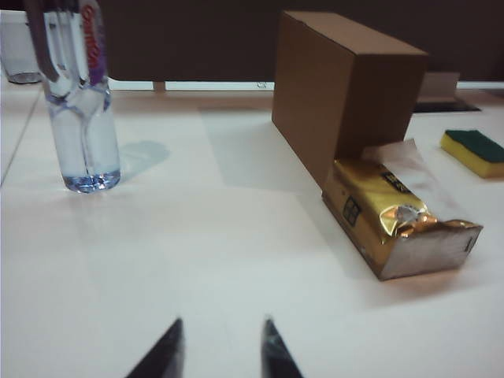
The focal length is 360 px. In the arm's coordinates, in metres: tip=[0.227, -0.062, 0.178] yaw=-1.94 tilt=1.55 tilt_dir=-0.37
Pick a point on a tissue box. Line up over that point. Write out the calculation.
Tissue box: pixel (396, 232)
Spot straight below the gripper: below the picture
Gap right in the picture: about 0.136 m
Gap up in the picture: about 0.196 m
Picture right, in the arm's axes = (cos(yaw), sin(yaw)) = (cos(-1.94), sin(-1.94)) = (-0.361, -0.933)
Picture up, in the arm's axes = (-sin(yaw), cos(yaw)) = (0.933, -0.361)
Move = gap right * picture right + gap up * picture up = 0.136 * (-0.361, -0.933) + 0.196 * (0.933, -0.361) = (0.134, -0.198) m
Target = tip + move = (0.227, -0.062) + (0.134, -0.198) = (0.361, -0.260) m
Distance to move = sqrt(0.134^2 + (-0.198)^2) = 0.239 m
Lined up before the move (within 0.02 m)? 0.239 >= 0.02, so no
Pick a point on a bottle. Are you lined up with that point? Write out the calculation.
Bottle: pixel (65, 27)
Spot straight below the gripper: below the picture
Gap right in the picture: about -0.165 m
Gap up in the picture: about 0.275 m
Picture right, in the arm's axes = (cos(yaw), sin(yaw)) = (cos(-1.94), sin(-1.94)) = (-0.361, -0.933)
Picture up, in the arm's axes = (-sin(yaw), cos(yaw)) = (0.933, -0.361)
Move = gap right * picture right + gap up * picture up = -0.165 * (-0.361, -0.933) + 0.275 * (0.933, -0.361) = (0.316, 0.055) m
Target = tip + move = (0.227, -0.062) + (0.316, 0.055) = (0.543, -0.007) m
Distance to move = sqrt(0.316^2 + 0.055^2) = 0.321 m
Lined up (within 0.02 m)? 0.321 >= 0.02, so no
